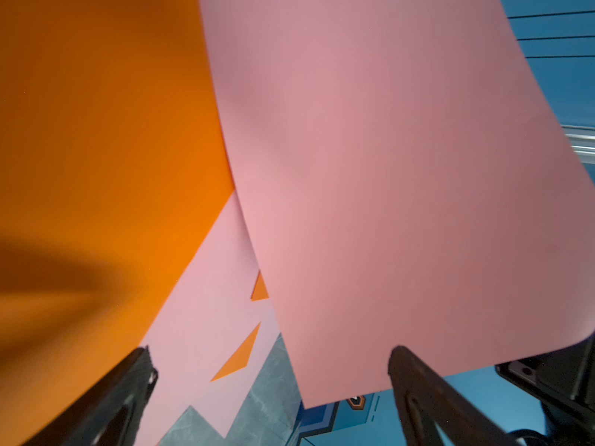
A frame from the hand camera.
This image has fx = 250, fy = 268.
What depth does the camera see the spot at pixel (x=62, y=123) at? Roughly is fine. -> 69 mm
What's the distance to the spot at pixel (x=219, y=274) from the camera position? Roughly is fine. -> 166 mm
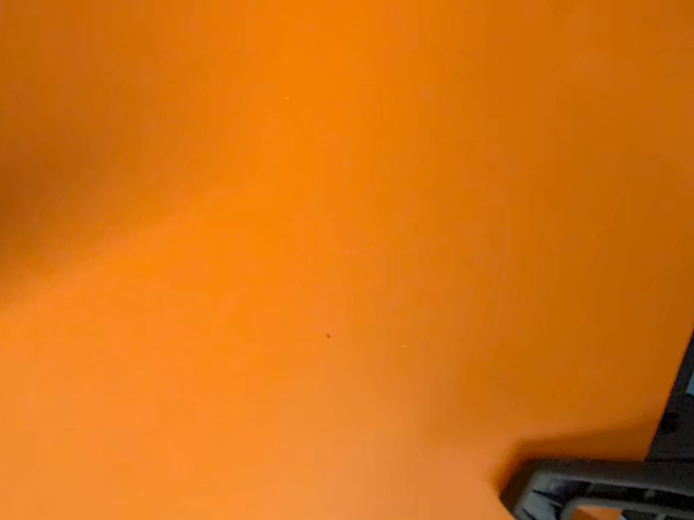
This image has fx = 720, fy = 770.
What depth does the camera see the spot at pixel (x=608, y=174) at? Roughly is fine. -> 201 mm
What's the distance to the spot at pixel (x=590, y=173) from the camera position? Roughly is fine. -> 198 mm
